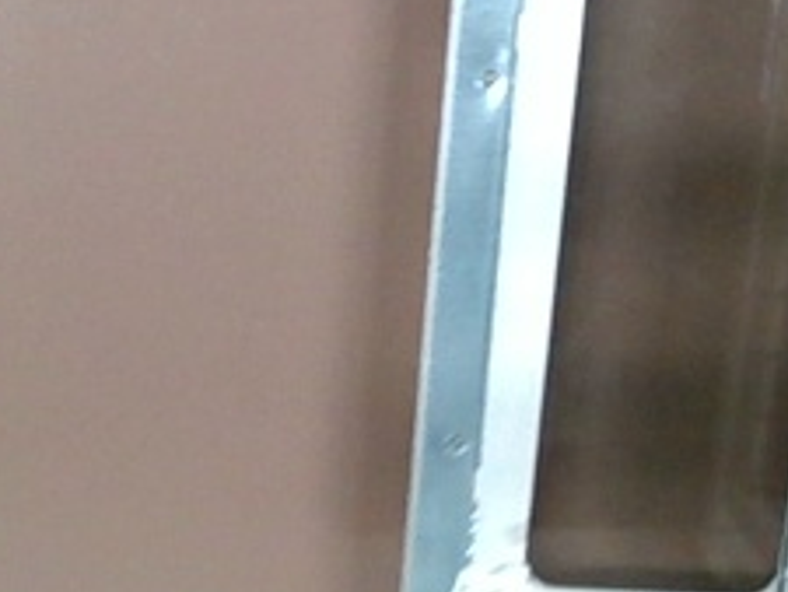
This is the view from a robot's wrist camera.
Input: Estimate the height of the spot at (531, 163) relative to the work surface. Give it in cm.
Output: 3.9
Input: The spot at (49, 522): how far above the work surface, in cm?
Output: 0.0
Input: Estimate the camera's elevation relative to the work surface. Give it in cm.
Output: 44.5
